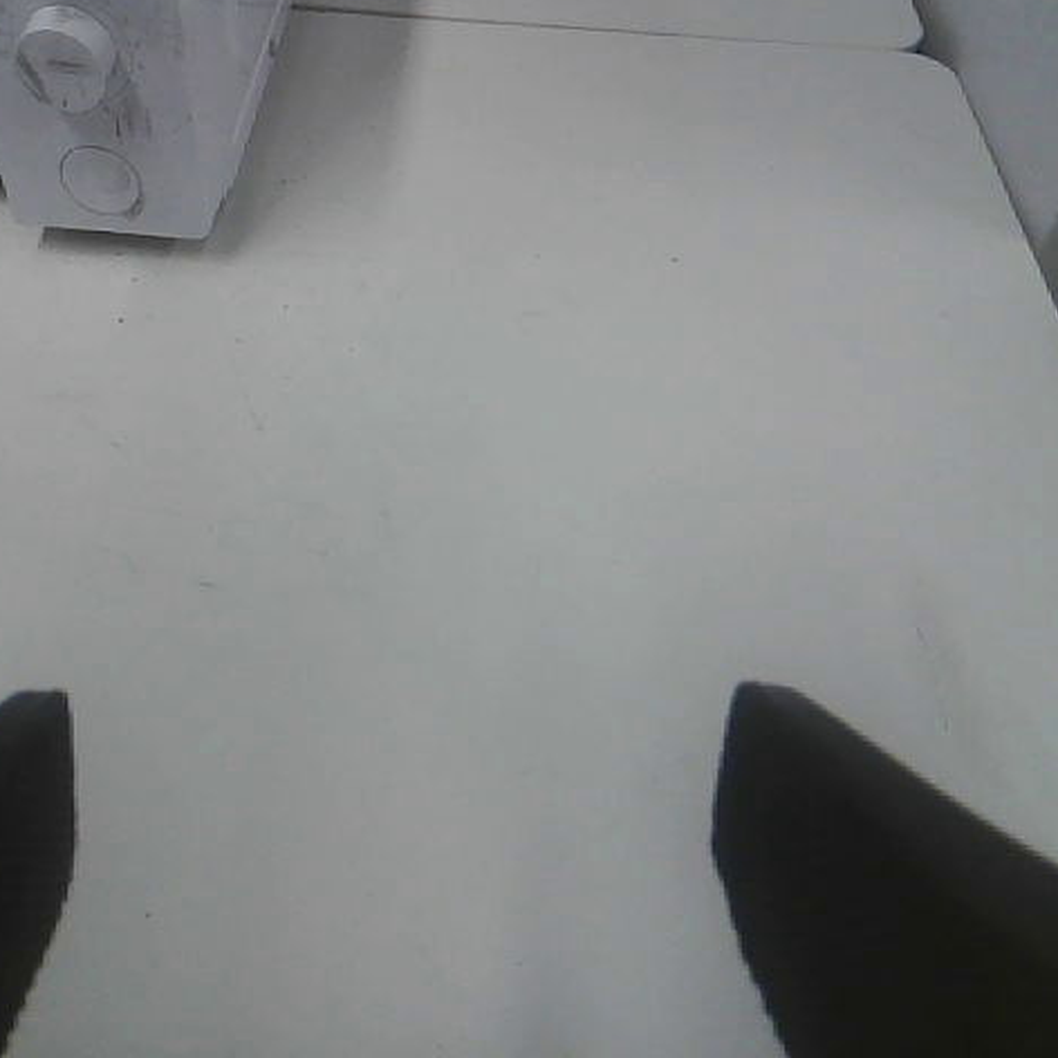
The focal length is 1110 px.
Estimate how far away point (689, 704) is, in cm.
39.6
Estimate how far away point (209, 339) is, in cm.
50.5
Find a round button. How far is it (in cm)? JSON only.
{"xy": [106, 184], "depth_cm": 50.3}
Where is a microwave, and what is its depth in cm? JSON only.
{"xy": [106, 99], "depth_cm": 46.8}
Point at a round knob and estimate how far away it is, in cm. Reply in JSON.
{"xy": [66, 59], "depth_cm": 43.9}
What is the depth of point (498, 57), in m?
0.67
